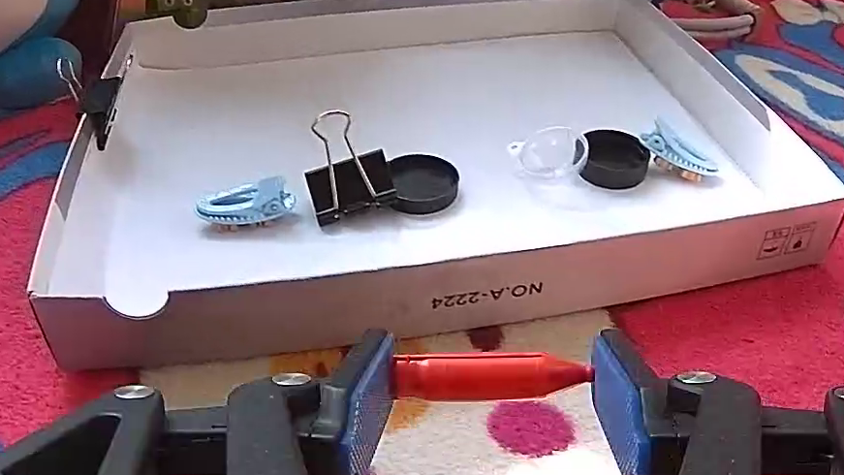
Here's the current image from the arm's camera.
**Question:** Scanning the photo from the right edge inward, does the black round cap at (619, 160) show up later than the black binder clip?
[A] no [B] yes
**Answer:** [A] no

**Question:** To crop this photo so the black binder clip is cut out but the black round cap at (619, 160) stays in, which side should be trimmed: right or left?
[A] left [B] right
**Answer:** [A] left

